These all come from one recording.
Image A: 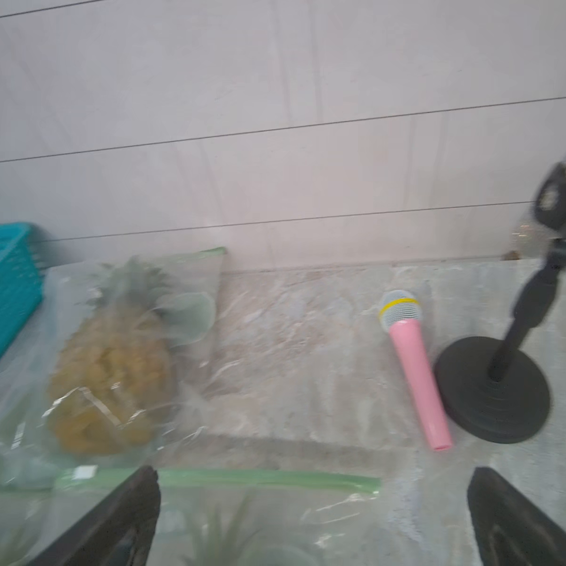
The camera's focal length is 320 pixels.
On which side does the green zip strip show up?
right

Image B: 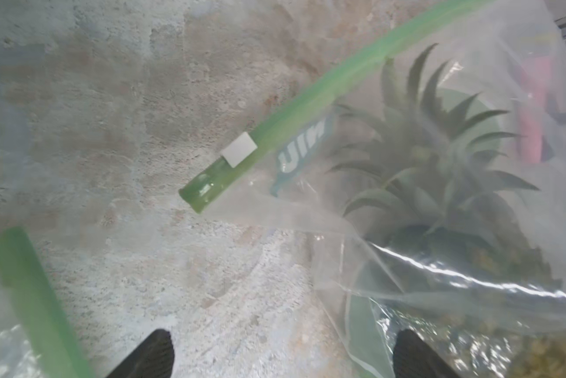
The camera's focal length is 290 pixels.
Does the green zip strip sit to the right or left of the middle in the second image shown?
left

